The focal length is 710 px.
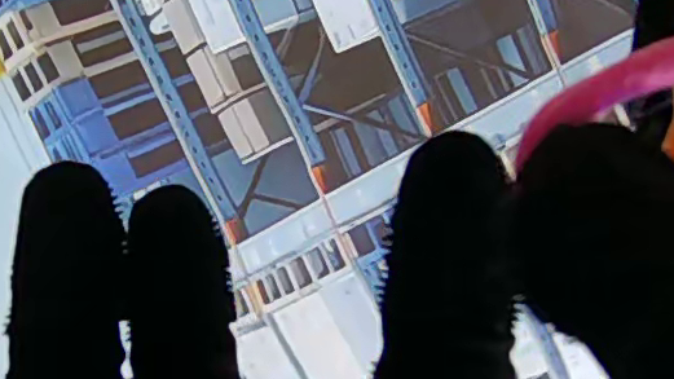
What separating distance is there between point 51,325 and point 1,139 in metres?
0.375

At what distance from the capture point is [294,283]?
21.89 inches

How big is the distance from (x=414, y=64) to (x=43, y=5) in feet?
1.143

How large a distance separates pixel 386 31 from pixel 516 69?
17.7 centimetres

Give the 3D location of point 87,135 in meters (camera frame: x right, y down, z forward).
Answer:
(-0.173, -0.038, 0.469)

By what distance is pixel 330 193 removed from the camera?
1.954 ft

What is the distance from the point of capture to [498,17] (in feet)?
2.552

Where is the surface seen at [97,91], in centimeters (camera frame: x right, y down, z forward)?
(-16.8, -7.0, 47.9)

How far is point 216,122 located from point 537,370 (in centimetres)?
39.6

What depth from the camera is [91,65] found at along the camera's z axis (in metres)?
0.480

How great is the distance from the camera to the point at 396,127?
2.156ft

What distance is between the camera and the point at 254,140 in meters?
0.556

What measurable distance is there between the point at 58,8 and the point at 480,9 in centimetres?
44.3

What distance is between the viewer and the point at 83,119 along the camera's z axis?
0.469 m

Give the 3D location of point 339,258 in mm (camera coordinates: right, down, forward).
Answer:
(-1, 57, 589)

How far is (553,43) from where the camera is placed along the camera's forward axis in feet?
2.725

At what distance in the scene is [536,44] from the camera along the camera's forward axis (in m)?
0.809
